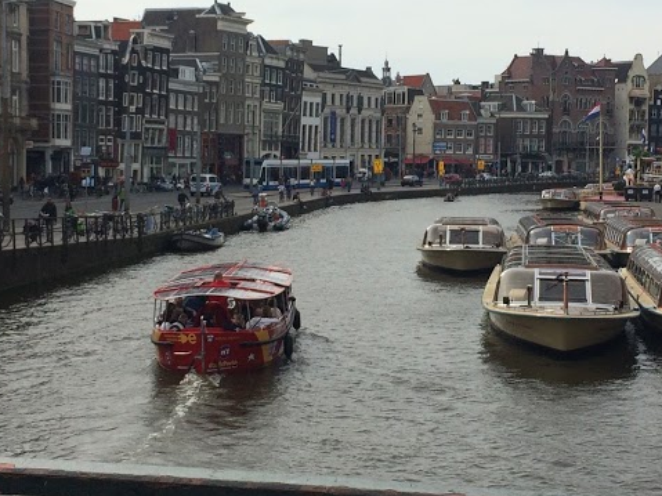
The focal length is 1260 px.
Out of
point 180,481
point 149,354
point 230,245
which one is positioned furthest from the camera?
point 230,245

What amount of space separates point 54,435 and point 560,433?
9648 millimetres

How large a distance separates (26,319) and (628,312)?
18720mm

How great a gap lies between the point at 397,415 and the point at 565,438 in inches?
143

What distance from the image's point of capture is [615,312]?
32.5 m

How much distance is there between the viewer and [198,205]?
7880 cm

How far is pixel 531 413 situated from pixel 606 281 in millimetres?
9236

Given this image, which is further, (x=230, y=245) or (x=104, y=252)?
(x=230, y=245)

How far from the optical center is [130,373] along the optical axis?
98.8 feet

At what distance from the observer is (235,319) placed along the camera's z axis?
31082 mm

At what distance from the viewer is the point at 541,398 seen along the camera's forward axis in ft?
90.2

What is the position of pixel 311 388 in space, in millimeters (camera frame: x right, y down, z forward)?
(-433, 3188, 28596)

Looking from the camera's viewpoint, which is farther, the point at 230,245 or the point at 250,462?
the point at 230,245

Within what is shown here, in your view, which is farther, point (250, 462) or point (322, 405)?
point (322, 405)

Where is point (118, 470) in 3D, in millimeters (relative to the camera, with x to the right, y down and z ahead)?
(-761, 797, 4566)

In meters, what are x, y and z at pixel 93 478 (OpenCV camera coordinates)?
(-0.83, 0.81, 4.48)

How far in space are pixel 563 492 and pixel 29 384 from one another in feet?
85.2

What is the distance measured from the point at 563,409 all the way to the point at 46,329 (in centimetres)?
1744

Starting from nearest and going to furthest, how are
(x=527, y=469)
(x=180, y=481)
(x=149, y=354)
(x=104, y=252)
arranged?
(x=180, y=481)
(x=527, y=469)
(x=149, y=354)
(x=104, y=252)

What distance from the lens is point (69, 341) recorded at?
3517 centimetres

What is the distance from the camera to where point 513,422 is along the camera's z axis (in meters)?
25.2

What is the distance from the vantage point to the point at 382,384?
29.0 metres

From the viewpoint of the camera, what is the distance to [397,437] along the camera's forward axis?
77.9 feet
